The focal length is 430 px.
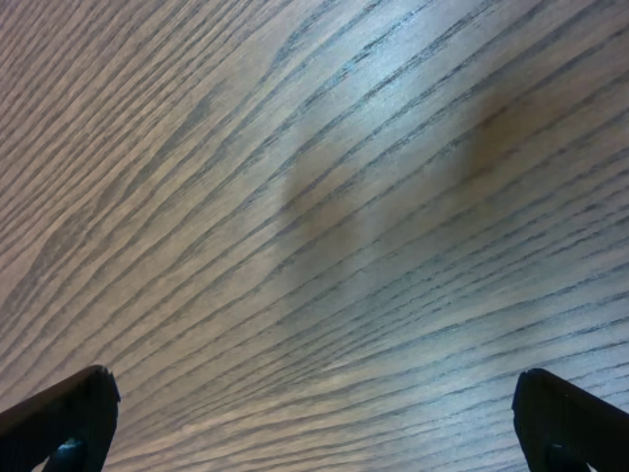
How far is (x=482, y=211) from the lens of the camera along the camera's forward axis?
0.146 metres

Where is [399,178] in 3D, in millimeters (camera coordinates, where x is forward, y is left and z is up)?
(150, -30, 20)

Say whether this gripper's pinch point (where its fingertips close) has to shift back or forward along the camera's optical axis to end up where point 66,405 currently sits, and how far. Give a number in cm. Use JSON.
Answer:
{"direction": "back", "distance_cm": 1.8}

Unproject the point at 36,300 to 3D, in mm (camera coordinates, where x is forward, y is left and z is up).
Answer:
(227, 150, -35)

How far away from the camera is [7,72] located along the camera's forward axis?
18.3 cm

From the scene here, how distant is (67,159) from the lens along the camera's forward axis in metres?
0.189

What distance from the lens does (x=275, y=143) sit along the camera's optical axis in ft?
0.521

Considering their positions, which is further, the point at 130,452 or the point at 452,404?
the point at 130,452

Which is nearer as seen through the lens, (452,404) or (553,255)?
(553,255)

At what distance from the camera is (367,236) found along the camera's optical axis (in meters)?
0.161

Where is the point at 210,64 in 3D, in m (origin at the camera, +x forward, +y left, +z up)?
(0.156, 0.038, 0.063)

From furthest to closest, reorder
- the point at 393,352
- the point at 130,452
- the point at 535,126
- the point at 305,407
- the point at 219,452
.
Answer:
the point at 130,452
the point at 219,452
the point at 305,407
the point at 393,352
the point at 535,126

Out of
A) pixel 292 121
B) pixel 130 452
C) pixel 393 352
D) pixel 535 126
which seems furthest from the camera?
pixel 130 452

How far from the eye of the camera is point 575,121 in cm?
12.9

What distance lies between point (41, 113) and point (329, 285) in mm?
147

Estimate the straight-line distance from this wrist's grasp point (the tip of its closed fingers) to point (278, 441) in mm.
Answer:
134

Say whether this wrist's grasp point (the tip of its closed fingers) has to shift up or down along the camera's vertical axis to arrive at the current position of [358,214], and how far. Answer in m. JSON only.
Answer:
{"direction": "up", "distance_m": 0.043}

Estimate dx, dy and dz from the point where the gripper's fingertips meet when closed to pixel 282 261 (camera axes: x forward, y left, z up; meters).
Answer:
(0.080, 0.013, 0.024)

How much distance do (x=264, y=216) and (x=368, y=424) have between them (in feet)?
0.341

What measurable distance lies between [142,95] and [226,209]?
56 millimetres

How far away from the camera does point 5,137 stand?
7.69 inches

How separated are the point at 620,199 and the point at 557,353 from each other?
5.9cm

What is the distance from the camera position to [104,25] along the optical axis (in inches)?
6.40

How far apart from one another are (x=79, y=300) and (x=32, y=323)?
0.042 m

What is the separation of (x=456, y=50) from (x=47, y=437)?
0.142 m

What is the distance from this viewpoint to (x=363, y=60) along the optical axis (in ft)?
0.460

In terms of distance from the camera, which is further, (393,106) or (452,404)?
(452,404)
